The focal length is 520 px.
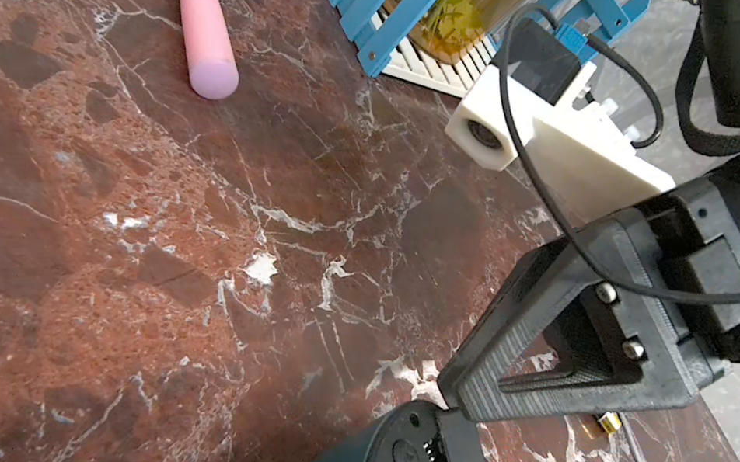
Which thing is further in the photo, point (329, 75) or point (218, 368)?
point (329, 75)

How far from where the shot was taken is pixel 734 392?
2.131ft

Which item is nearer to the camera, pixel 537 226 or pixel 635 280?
pixel 635 280

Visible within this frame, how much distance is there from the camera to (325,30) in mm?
437

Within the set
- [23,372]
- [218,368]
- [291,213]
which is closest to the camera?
[23,372]

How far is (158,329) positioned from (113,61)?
136mm

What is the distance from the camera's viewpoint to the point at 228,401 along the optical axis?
0.20m

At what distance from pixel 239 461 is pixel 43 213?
11.5 cm

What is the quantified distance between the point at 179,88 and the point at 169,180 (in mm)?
63

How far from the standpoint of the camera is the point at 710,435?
56.3 cm

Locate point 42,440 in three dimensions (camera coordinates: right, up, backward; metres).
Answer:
(-0.103, -0.062, -0.155)

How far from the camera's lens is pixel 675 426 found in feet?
1.67

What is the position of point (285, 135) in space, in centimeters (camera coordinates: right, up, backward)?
(-5.2, 5.3, -32.7)

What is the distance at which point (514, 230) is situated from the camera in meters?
0.49

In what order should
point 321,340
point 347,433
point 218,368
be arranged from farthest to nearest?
point 321,340, point 347,433, point 218,368

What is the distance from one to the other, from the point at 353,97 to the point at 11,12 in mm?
227

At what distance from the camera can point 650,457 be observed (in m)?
0.44

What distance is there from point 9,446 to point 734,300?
0.755ft

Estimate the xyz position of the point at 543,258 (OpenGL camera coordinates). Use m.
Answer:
(0.078, -0.013, -0.238)

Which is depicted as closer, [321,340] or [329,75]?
[321,340]

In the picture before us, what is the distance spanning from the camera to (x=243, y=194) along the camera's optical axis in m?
0.27

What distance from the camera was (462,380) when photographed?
19.1 centimetres

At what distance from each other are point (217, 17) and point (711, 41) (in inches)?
9.42
